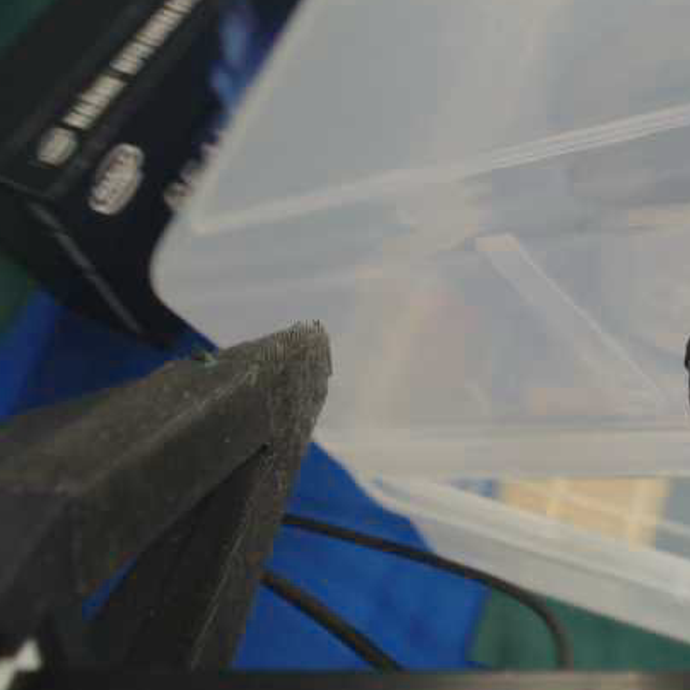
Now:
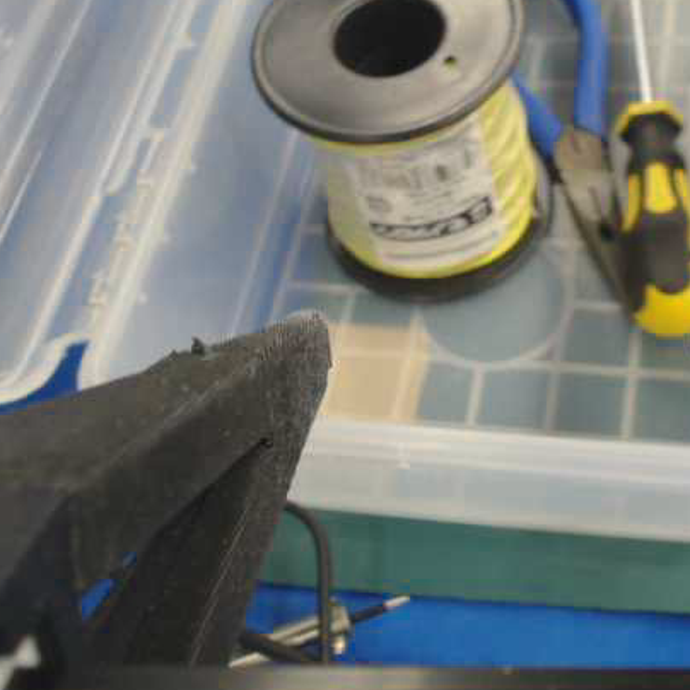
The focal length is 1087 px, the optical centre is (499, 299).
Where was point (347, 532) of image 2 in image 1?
[572, 632]
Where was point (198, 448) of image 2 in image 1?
on the gripper
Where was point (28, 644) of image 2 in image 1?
on the gripper
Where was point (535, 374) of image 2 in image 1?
out of view
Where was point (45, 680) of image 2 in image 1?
on the gripper
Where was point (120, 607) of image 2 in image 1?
on the gripper
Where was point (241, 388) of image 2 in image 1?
on the gripper
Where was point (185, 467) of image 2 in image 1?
on the gripper
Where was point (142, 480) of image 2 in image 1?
on the gripper
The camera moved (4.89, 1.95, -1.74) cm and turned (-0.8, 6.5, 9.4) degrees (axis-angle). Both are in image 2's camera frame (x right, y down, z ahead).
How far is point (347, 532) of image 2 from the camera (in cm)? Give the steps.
In image 1: (572, 632)
Lens distortion: small
With the camera's turn undone = (572, 632) rotated by (0.8, -6.5, -9.4) degrees = (501, 608)
Disparity in x = 501 - 347 = 154 px
Pixels from centre = 501 - 499 = 2 px
Depth = (focal length * move right - pixels from centre * move ahead) / disparity = (1087 * 4.89 - 2 * (-1.74)) / 154 = (5315.43 - (-3.48)) / 154 = 5318.91 / 154 = 34.5 cm
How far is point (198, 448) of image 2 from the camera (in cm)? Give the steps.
In image 1: it moves with the camera, so can't triangulate
Depth by eye: about 11.7 cm
